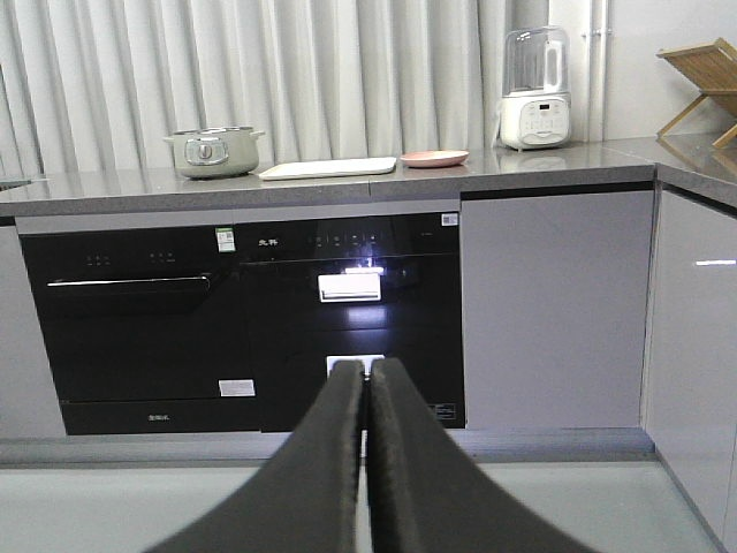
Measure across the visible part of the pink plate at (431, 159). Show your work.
True span ≈ 18.3 cm
Edges: (402, 161), (468, 157)
Apparent span = √((468 - 402)² + (161 - 157)²) = 66 px
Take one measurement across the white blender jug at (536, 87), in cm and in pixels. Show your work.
True span ≈ 21.4 cm
Edges: (504, 89), (569, 87)
Apparent span = √((569 - 504)² + (89 - 87)²) = 65 px
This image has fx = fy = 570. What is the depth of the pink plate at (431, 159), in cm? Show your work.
Distance from the camera = focal length · true span / apparent span = 570 · 18.3 / 66 = 158.0 cm
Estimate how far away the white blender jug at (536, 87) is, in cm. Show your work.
Distance from the camera = focal length · true span / apparent span = 570 · 21.4 / 65 = 187.7 cm
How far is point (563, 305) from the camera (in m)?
1.490
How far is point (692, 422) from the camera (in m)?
1.291
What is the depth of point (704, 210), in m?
1.162
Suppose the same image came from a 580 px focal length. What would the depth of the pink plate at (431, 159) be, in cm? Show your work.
Distance from the camera = focal length · true span / apparent span = 580 · 18.3 / 66 = 160.8 cm
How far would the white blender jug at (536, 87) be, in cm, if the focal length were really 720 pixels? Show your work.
Distance from the camera = focal length · true span / apparent span = 720 · 21.4 / 65 = 237.0 cm
